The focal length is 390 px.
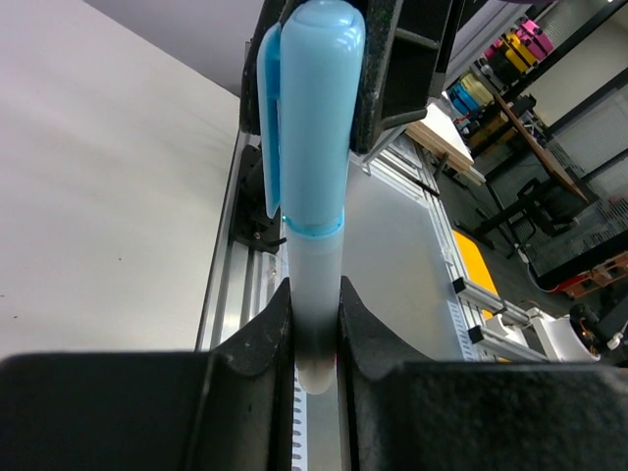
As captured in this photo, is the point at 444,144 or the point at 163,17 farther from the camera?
the point at 444,144

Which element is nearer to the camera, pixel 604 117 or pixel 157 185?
pixel 157 185

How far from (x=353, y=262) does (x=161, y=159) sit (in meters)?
0.324

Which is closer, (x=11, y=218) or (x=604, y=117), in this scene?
(x=11, y=218)

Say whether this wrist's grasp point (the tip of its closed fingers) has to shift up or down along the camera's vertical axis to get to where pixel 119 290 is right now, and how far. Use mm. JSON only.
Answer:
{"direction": "down", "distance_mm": 32}

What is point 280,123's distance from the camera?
7.7 cm

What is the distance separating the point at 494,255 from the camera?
3609mm

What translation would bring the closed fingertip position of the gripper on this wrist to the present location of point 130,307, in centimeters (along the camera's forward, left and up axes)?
(20.9, 17.5, -4.8)

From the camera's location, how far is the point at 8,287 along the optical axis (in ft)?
0.999

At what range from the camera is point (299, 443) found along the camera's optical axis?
0.387 m

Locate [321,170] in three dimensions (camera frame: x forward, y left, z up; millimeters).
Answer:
(79, 0, 14)

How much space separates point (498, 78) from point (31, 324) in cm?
529.0

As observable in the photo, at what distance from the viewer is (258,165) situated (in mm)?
530

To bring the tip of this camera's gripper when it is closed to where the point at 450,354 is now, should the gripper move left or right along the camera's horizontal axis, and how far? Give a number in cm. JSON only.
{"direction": "right", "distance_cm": 22.6}

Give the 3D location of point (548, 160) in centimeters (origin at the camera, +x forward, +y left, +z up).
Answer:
(314.8, -188.7, 63.2)

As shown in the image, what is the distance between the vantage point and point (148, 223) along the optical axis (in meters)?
0.424

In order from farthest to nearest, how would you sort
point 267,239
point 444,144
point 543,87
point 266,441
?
point 543,87
point 444,144
point 267,239
point 266,441

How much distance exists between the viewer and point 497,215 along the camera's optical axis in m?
3.637

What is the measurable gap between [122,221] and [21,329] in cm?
14.3

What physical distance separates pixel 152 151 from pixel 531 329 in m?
0.888

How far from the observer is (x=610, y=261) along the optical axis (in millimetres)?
3733

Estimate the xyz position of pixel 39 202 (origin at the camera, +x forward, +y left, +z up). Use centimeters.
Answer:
(36.0, 26.5, 3.2)

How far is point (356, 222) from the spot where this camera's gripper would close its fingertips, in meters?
0.565

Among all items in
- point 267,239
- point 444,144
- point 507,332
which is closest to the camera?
point 267,239

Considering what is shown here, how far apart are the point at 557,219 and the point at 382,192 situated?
3.523 meters

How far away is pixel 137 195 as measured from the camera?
43.6 centimetres

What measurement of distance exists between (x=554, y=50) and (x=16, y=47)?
536.1 cm
